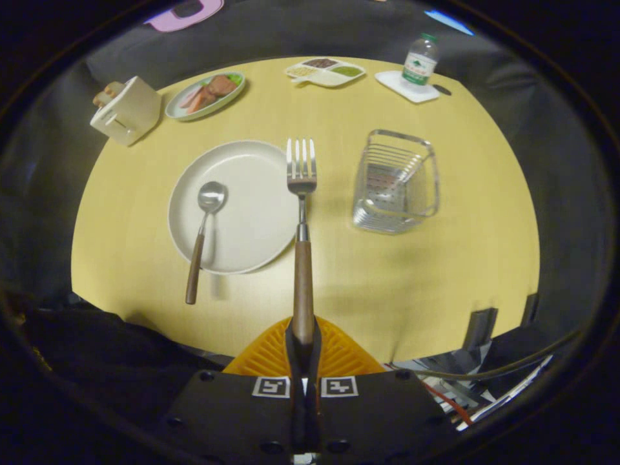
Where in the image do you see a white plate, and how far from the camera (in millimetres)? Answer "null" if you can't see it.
<250, 193>, 304 mm
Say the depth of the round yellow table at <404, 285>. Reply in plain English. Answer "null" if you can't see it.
261 mm from the camera.
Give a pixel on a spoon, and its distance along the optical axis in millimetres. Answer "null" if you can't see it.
<196, 268>, 232 mm
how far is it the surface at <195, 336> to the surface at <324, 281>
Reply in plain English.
Around 223 mm, point to point.
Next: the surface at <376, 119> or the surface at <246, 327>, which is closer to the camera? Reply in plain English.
The surface at <246, 327> is in front.
